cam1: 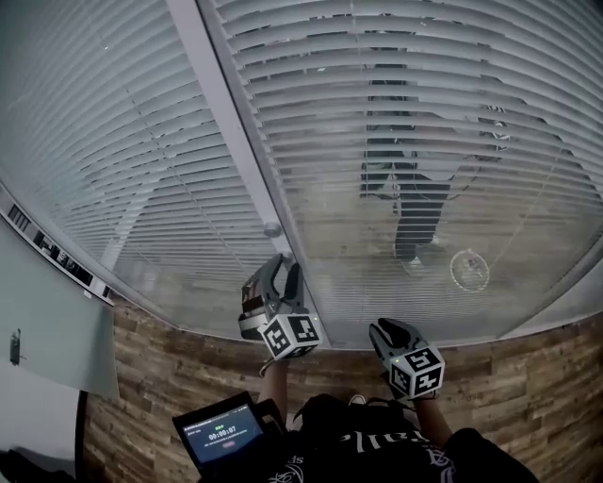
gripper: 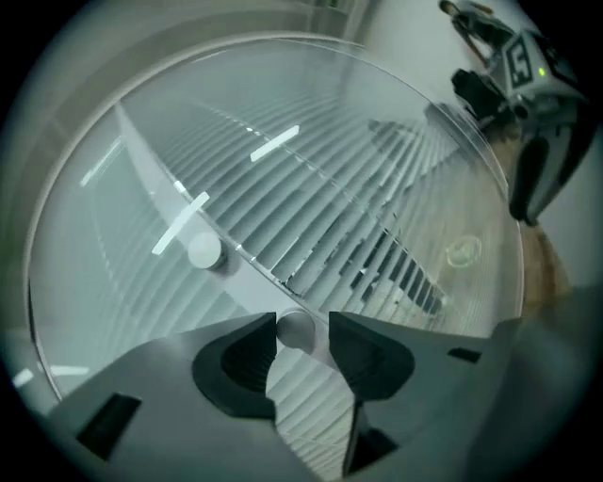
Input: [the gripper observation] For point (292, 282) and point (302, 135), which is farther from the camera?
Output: Point (302, 135)
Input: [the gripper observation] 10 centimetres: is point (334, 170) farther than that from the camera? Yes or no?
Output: Yes
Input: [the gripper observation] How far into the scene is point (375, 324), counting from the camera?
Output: 6.4 centimetres
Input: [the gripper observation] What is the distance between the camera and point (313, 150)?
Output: 20.5 centimetres
